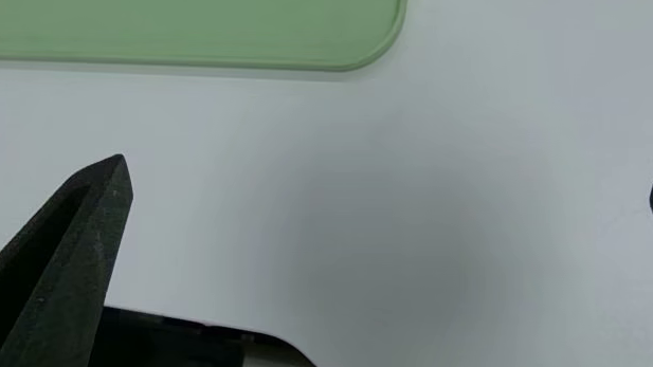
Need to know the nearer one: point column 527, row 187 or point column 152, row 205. Point column 527, row 187.
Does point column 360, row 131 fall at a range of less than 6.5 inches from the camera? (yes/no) No.
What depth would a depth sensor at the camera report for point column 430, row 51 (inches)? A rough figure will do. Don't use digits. Fourteen inches.
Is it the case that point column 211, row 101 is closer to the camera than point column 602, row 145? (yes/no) No.
